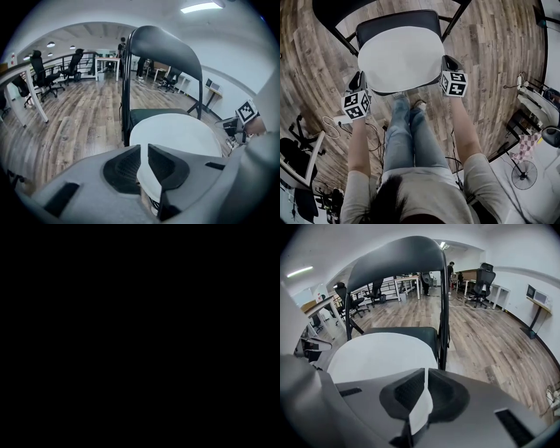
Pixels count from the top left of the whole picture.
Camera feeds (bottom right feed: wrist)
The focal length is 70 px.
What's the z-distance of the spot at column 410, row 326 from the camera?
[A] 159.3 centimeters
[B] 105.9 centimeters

[B] 105.9 centimeters

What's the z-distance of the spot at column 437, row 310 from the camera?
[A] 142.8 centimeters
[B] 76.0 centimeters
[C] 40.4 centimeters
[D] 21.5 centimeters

[A] 142.8 centimeters

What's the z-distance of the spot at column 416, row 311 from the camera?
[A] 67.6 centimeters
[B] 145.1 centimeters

[B] 145.1 centimeters

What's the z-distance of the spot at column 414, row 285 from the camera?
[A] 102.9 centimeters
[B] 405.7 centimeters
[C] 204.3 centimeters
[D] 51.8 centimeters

[B] 405.7 centimeters

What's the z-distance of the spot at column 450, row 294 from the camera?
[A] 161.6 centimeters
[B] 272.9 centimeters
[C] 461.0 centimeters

[B] 272.9 centimeters

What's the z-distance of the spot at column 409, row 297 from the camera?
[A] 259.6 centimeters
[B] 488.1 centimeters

[A] 259.6 centimeters

